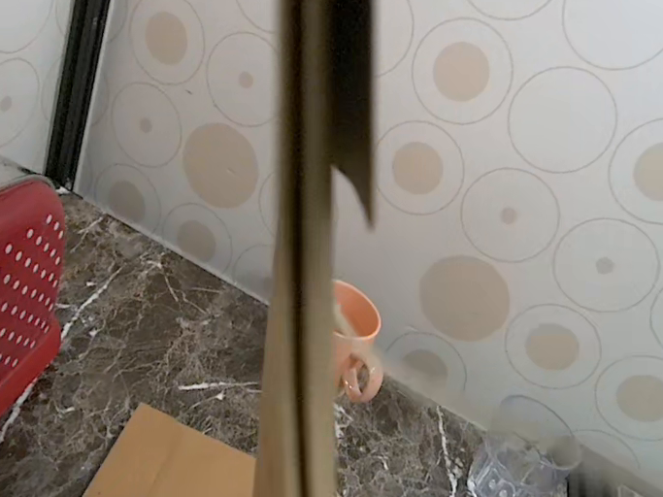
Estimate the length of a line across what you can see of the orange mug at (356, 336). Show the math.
Actual size ≈ 11.2 cm
Opposite edges: (354, 286), (360, 402)
Size in the image = sqrt((360 - 354)^2 + (402 - 286)^2) = 116 px
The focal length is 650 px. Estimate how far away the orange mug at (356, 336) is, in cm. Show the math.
Distance = focal length * actual size / size in the image = 650 * 11.2 / 116 = 62.8 cm
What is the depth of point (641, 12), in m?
0.62
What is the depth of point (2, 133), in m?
0.78
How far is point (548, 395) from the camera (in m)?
0.78
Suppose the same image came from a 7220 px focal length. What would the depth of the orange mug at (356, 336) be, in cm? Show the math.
Distance = focal length * actual size / size in the image = 7220 * 11.2 / 116 = 697.1 cm
